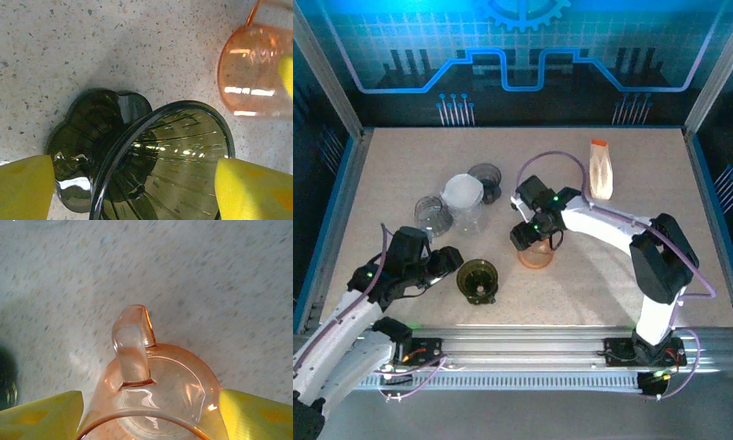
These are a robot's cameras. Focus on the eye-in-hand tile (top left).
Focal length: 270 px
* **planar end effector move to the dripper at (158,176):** 1.8 centimetres right and 8.8 centimetres down
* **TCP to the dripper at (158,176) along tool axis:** 7.6 centimetres
